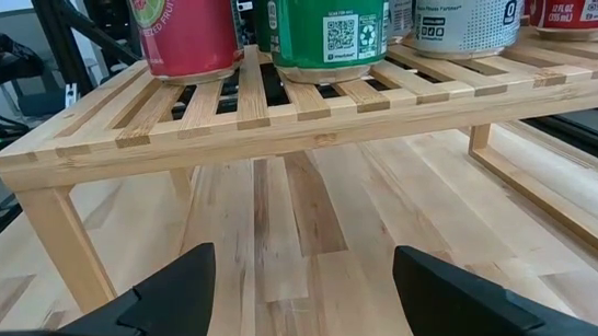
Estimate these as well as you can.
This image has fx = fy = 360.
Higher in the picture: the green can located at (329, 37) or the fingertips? The green can located at (329, 37).
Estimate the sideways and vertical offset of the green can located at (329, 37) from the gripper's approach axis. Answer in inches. Right: 0.5 in / up: 2.7 in.
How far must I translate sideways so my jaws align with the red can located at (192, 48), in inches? Left: 2.6 in.
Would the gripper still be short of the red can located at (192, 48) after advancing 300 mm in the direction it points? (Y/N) N.
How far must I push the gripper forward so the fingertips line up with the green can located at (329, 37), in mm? 97 mm.
